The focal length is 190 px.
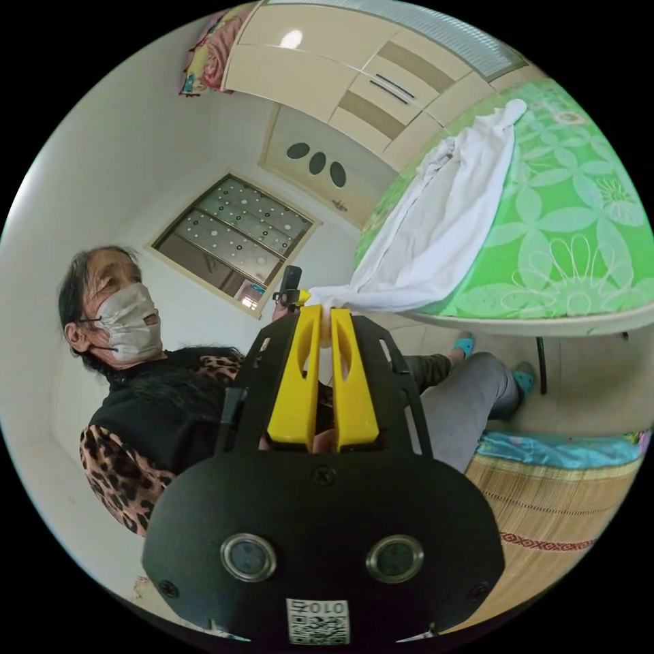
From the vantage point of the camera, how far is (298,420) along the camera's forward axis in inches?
2.49

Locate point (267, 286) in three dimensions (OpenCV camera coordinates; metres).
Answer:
(-0.653, -0.521, 2.046)

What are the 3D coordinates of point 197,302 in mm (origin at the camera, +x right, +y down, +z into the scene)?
(-1282, -308, 1644)

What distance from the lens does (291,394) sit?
0.072 metres

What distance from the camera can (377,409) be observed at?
0.221 ft

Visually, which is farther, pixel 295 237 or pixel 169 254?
pixel 295 237

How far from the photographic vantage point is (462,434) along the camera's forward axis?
0.935 ft

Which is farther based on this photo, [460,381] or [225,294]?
[225,294]

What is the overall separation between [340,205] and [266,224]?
1.011m

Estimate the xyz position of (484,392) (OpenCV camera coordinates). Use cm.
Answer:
(33.7, 12.6, 31.1)

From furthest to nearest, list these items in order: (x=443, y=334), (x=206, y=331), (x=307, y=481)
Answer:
(x=206, y=331) → (x=443, y=334) → (x=307, y=481)

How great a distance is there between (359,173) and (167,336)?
104.17 inches

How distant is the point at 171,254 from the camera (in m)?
1.611

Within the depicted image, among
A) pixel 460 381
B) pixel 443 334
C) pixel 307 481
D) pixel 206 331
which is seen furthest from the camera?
pixel 206 331

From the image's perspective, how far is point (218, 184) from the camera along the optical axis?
6.076 ft

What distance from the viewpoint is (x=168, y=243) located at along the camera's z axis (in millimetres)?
1602

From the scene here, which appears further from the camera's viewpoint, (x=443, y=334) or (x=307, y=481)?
(x=443, y=334)

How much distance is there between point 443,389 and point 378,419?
1.405 feet

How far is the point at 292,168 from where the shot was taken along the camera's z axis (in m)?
1.913

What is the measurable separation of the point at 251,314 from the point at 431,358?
1735 mm

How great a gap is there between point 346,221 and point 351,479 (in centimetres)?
290.1

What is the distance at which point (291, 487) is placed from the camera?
4.2cm

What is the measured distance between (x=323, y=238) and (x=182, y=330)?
1961 millimetres
